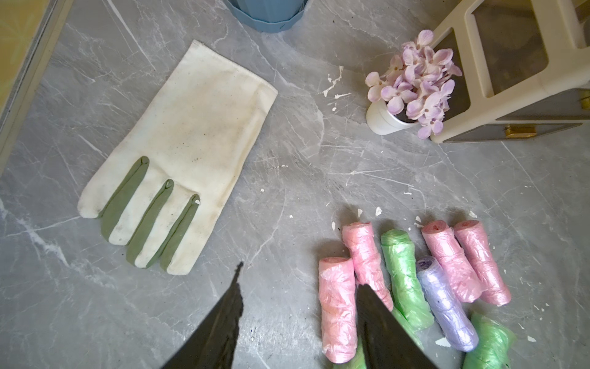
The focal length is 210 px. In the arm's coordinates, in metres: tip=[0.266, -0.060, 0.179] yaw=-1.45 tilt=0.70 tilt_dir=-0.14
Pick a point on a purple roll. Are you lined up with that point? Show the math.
Purple roll: pixel (459, 332)
Spot straight below the gripper: (268, 251)
Gap right in the picture: about 0.240 m
Gap up in the picture: about -0.097 m
Picture right, in the arm's axes = (cos(yaw), sin(yaw)) = (cos(-1.45), sin(-1.45)) = (0.121, -0.993)
Picture up, in the arm's axes = (-sin(yaw), cos(yaw)) = (0.993, 0.121)
Move = gap right * picture right + gap up * picture up = 0.240 * (0.121, -0.993) + (-0.097) * (0.993, 0.121) = (-0.067, -0.250) m
Target = tip + move = (0.266, -0.060) + (-0.067, -0.250) = (0.199, -0.310) m
Distance to move = sqrt((-0.067)^2 + (-0.250)^2) = 0.259 m
Lined up (within 0.02 m)? 0.259 >= 0.02, so no
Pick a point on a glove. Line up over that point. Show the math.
Glove: pixel (158, 190)
Spot straight below the gripper: (268, 251)
Gap right in the picture: about -0.128 m
Gap up in the picture: about 0.067 m
Picture right, in the arm's axes = (cos(yaw), sin(yaw)) = (cos(-1.45), sin(-1.45)) = (0.121, -0.993)
Picture up, in the arm's axes = (-sin(yaw), cos(yaw)) = (0.993, 0.121)
Move = gap right * picture right + gap up * picture up = -0.128 * (0.121, -0.993) + 0.067 * (0.993, 0.121) = (0.051, 0.135) m
Target = tip + move = (0.266, -0.060) + (0.051, 0.135) = (0.317, 0.075) m
Distance to move = sqrt(0.051^2 + 0.135^2) = 0.144 m
Lined up to begin with (within 0.02 m)? 0.144 >= 0.02, so no
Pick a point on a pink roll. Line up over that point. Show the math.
Pink roll: pixel (470, 233)
Spot straight below the gripper: (268, 251)
Gap right in the picture: about 0.275 m
Gap up in the picture: about 0.017 m
Picture right, in the arm's axes = (cos(yaw), sin(yaw)) = (cos(-1.45), sin(-1.45)) = (0.121, -0.993)
Picture up, in the arm's axes = (-sin(yaw), cos(yaw)) = (0.993, 0.121)
Move = gap right * picture right + gap up * picture up = 0.275 * (0.121, -0.993) + 0.017 * (0.993, 0.121) = (0.050, -0.271) m
Target = tip + move = (0.266, -0.060) + (0.050, -0.271) = (0.316, -0.331) m
Distance to move = sqrt(0.050^2 + (-0.271)^2) = 0.276 m
Lined up to begin with (within 0.02 m)? 0.276 >= 0.02, so no
